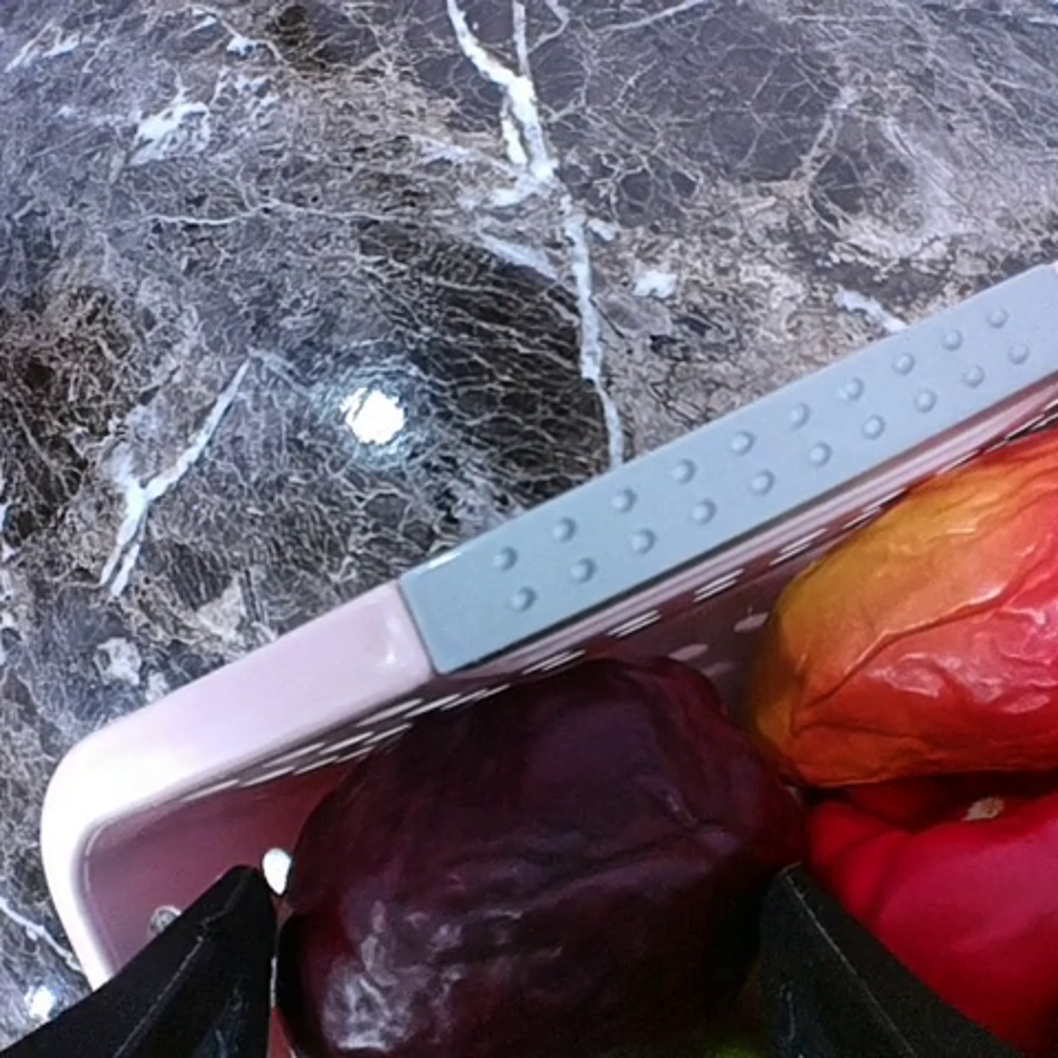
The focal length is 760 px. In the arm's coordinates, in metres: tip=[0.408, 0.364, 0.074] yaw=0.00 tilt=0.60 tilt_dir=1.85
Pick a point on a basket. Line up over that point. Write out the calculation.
Basket: pixel (206, 739)
Going straight down, the gripper lands at: (517, 913)
Offset right in the picture: about -0.031 m
Offset up in the picture: about 0.027 m
Picture right, in the arm's axes = (cos(yaw), sin(yaw)) = (cos(0.00), sin(0.00)) = (1.000, 0.000)
Picture up, in the arm's axes = (-sin(yaw), cos(yaw)) = (0.000, 1.000)
Move = offset right * picture right + offset up * picture up = -0.031 * (1.000, 0.000) + 0.027 * (0.000, 1.000) = (-0.031, 0.027) m
Goal = tip + move = (0.408, 0.364) + (-0.031, 0.027) = (0.377, 0.391) m
Distance to move = sqrt((-0.031)^2 + 0.027^2) = 0.041 m
Lined up before the move (within 0.02 m)? 0.041 >= 0.02, so no
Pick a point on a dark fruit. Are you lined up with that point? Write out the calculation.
Dark fruit: pixel (536, 880)
Going straight down, the gripper lands at: (517, 913)
Offset right in the picture: about 0.005 m
Offset up in the picture: about 0.010 m
Picture right, in the arm's axes = (cos(yaw), sin(yaw)) = (cos(0.00), sin(0.00)) = (1.000, 0.000)
Picture up, in the arm's axes = (-sin(yaw), cos(yaw)) = (0.000, 1.000)
Move = offset right * picture right + offset up * picture up = 0.005 * (1.000, 0.000) + 0.010 * (0.000, 1.000) = (0.005, 0.010) m
Goal = tip + move = (0.408, 0.364) + (0.005, 0.010) = (0.413, 0.374) m
Distance to move = sqrt(0.005^2 + 0.010^2) = 0.011 m
Lined up (within 0.02 m)? 0.011 < 0.02, so yes
